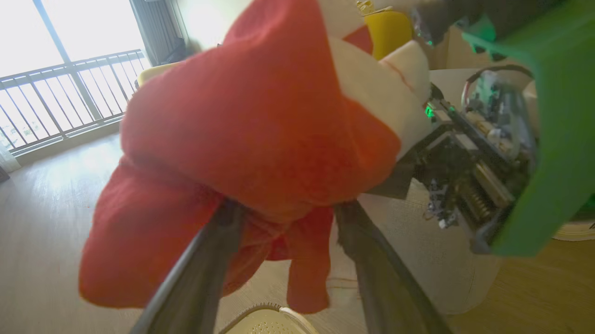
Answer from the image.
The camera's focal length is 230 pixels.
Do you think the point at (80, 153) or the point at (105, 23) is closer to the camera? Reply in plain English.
The point at (80, 153) is the nearer one.
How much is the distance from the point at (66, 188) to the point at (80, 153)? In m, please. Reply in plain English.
It's about 0.99m.
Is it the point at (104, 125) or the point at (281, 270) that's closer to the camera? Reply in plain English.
The point at (281, 270), it seems.
